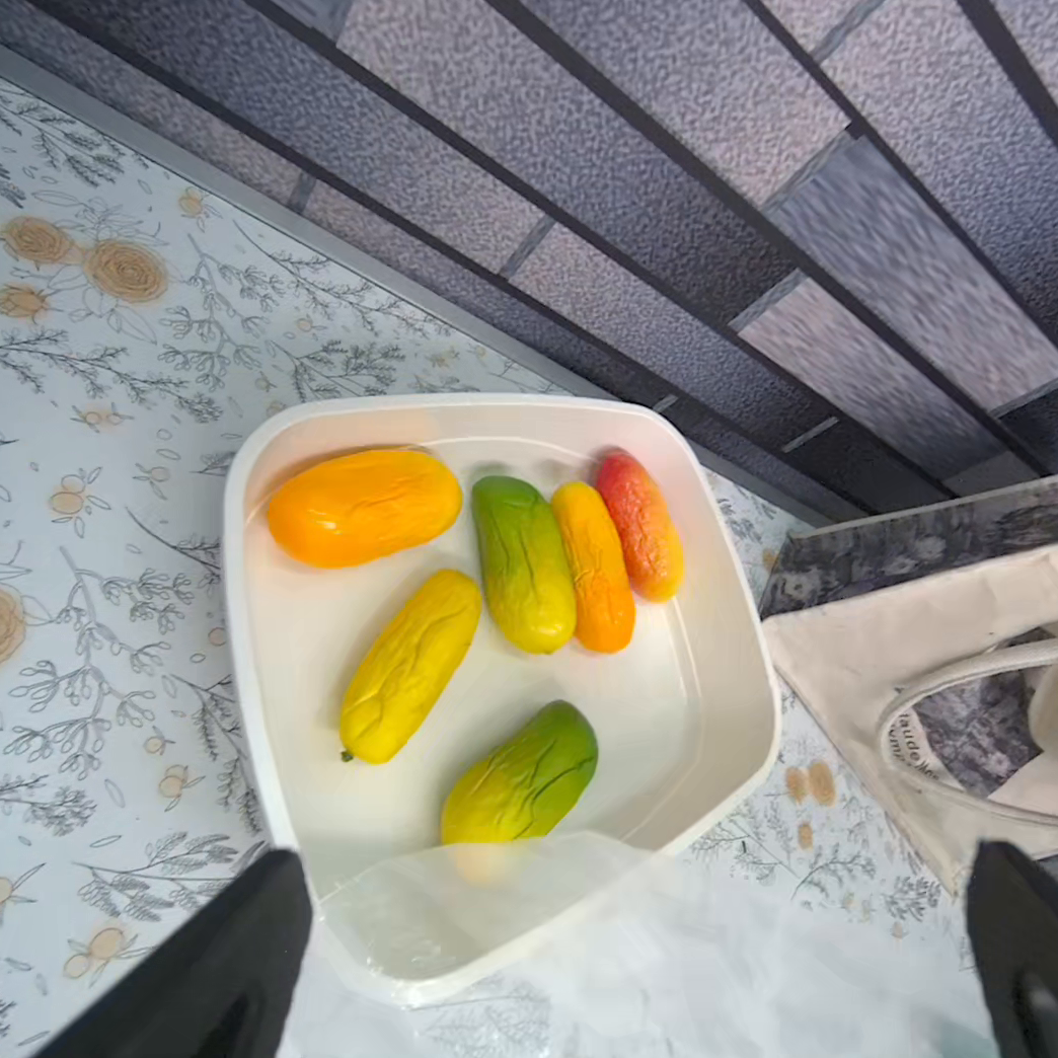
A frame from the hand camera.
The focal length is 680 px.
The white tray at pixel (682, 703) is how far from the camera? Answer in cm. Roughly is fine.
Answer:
55 cm.
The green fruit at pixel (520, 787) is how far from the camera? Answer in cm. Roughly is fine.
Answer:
39 cm.
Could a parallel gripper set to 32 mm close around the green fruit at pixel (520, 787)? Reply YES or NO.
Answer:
NO.
